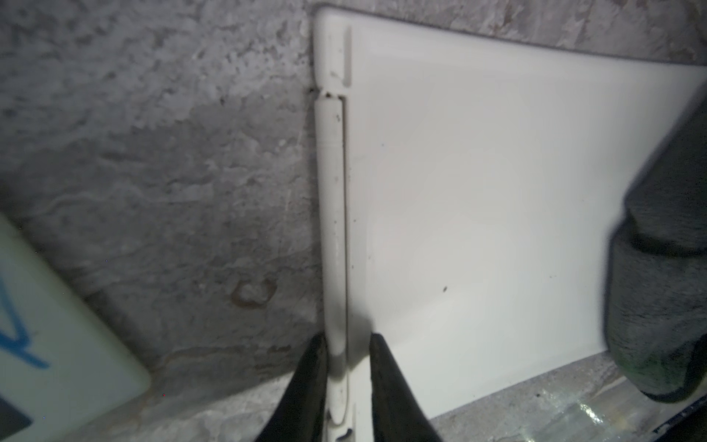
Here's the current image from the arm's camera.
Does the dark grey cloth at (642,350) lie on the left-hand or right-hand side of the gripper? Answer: Right.
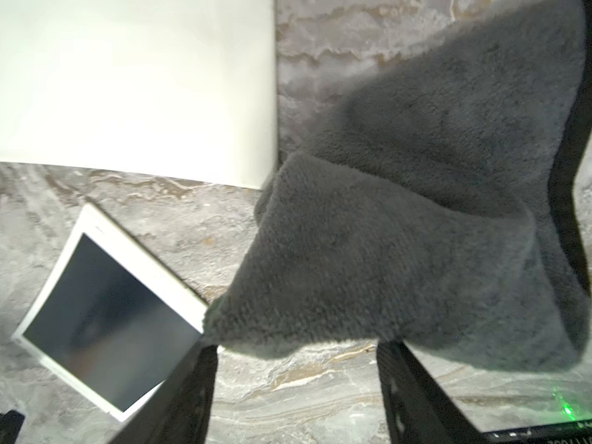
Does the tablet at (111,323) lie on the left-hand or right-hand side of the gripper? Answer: Left.
